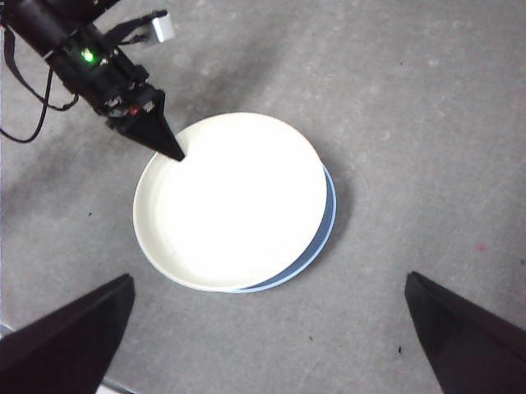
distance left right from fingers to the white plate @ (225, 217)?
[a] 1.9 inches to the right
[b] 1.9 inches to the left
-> b
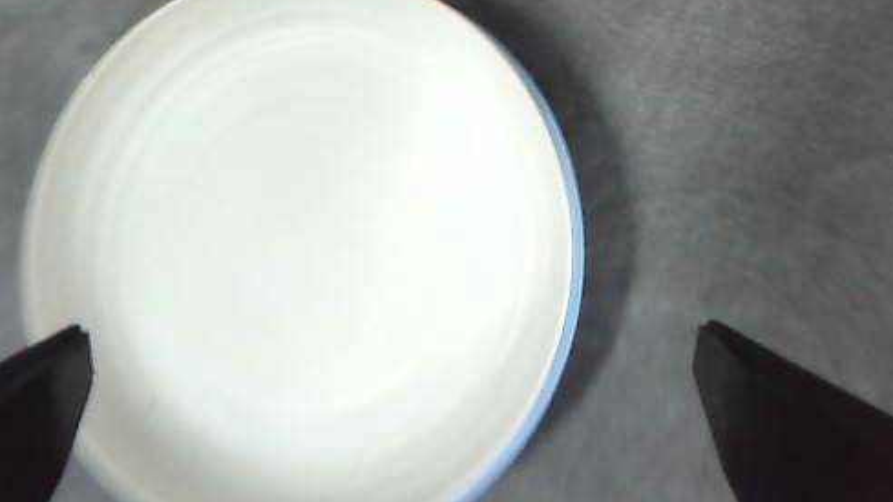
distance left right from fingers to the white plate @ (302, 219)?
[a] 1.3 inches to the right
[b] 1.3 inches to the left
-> b
